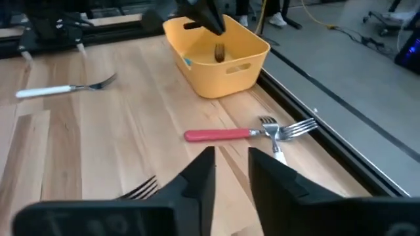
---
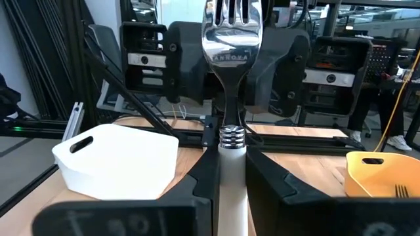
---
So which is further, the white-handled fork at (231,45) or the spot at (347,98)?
the spot at (347,98)
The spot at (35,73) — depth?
about 216.3 centimeters
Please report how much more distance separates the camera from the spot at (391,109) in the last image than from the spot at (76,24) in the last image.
about 191.4 centimeters
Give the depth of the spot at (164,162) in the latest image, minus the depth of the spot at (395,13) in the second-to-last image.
-247.6 centimeters
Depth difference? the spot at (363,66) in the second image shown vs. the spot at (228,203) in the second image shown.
about 5.4 centimeters
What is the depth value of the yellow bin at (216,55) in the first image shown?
about 48.6 centimeters
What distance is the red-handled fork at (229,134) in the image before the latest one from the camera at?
about 31.5 centimeters
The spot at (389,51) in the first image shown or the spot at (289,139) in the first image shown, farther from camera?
the spot at (389,51) in the first image shown
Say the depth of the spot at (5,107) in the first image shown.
about 35.1 centimeters
